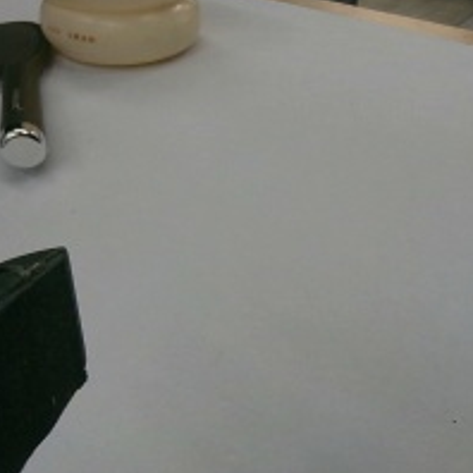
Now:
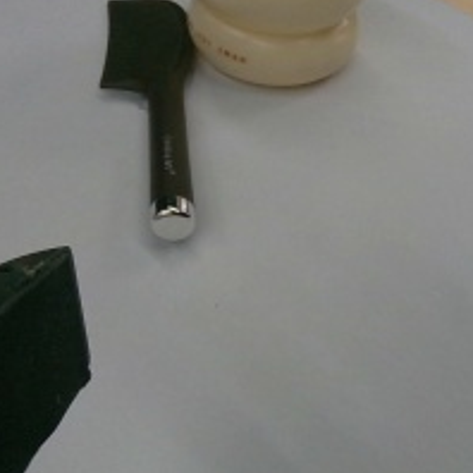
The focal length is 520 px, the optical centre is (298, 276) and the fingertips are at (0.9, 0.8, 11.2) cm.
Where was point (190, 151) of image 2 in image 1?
[47, 114]
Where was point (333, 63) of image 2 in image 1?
[180, 38]
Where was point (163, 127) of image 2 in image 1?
[12, 84]
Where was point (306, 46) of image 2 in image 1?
[152, 20]
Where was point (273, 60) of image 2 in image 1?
[121, 36]
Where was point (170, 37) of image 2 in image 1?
[24, 39]
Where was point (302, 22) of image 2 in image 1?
out of view
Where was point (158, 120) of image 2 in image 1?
[8, 84]
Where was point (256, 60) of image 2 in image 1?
[105, 38]
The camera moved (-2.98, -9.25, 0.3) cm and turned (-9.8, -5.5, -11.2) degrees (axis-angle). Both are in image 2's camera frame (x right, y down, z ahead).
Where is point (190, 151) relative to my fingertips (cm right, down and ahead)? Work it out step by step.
In image 1: (47, 114)
Lens distortion: small
Corrected for the turn = (47, 114) rotated by (9.8, 5.5, 11.2) degrees = (135, -25)
Shift in y = -25 - 151 = -176 px
Pixels from centre = -25 - 276 = -301 px
Depth = (focal length * move down - pixels from centre * move ahead) / shift = (520 * (-9.25) - (-301) * 0.3) / (-176) = (-4810 - (-90.3)) / (-176) = -4719.7 / (-176) = 26.8 cm
Right of the camera = (x - centre x) * depth / focal length = (190 - 298) * 26.8 / 520 = -5.6 cm
Down from the camera = (y - centre y) * depth / focal length = (151 - 276) * 26.8 / 520 = -6.4 cm
From the fingertips = (right, down, depth) - fingertips = (-5.6, -6.4, 26.8) - (0.9, 0.8, 11.2) = (-6.5, -7.2, 15.6) cm
Between the fingers? no
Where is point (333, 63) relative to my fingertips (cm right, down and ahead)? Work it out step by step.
In image 1: (180, 38)
Lens distortion: small
Corrected for the turn = (180, 38) rotated by (9.8, 5.5, 11.2) degrees = (283, -91)
Shift in y = -91 - 63 = -154 px
Pixels from centre = -91 - 276 = -367 px
Depth = (focal length * move down - pixels from centre * move ahead) / shift = (520 * (-9.25) - (-367) * 0.3) / (-154) = (-4810 - (-110.1)) / (-154) = -4699.9 / (-154) = 30.5 cm
Right of the camera = (x - centre x) * depth / focal length = (333 - 298) * 30.5 / 520 = 2.1 cm
Down from the camera = (y - centre y) * depth / focal length = (63 - 276) * 30.5 / 520 = -12.5 cm
From the fingertips = (right, down, depth) - fingertips = (2.1, -12.5, 30.5) - (0.9, 0.8, 11.2) = (1.2, -13.3, 19.3) cm
Between the fingers? no
